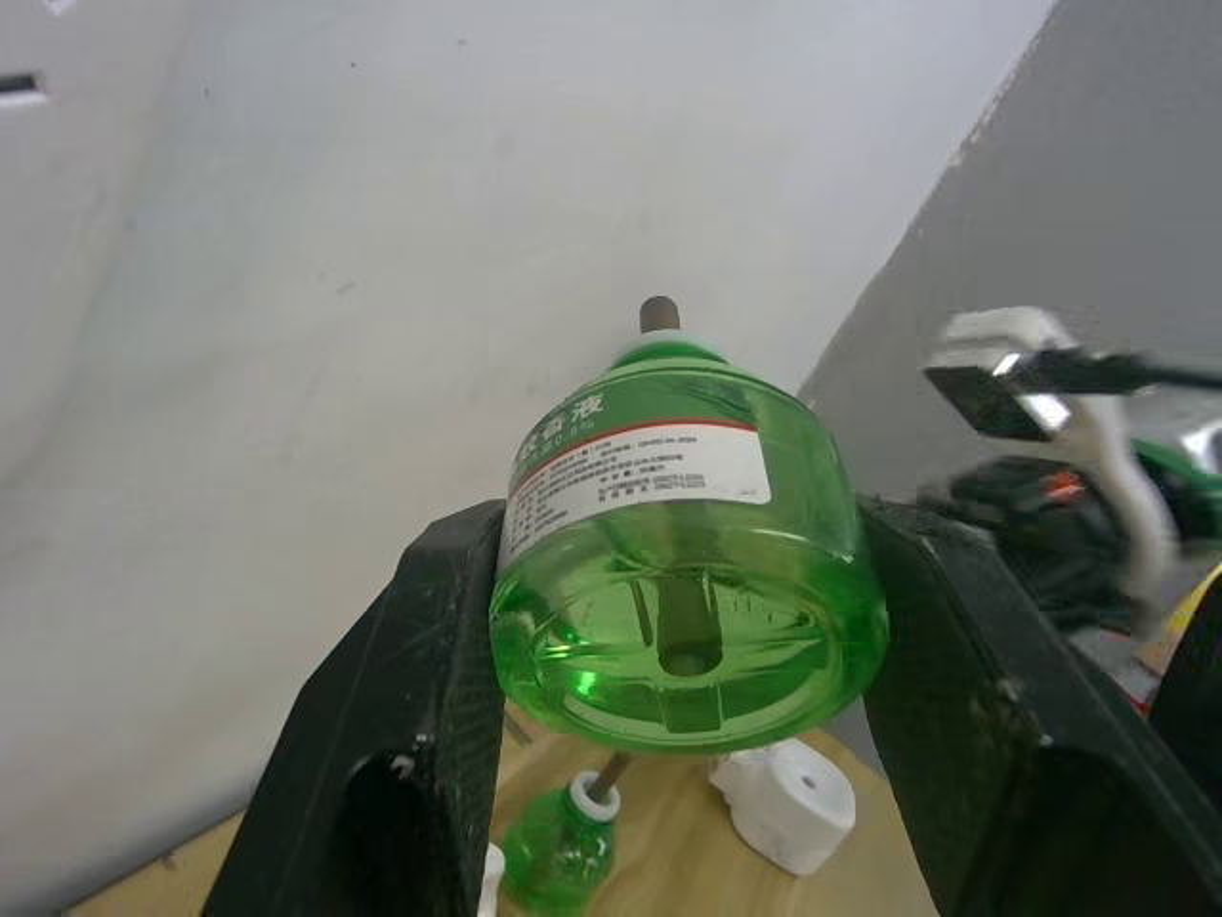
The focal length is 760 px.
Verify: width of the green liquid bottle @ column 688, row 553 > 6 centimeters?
Nope.

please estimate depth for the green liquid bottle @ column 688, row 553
About 7.2 centimeters from the camera.

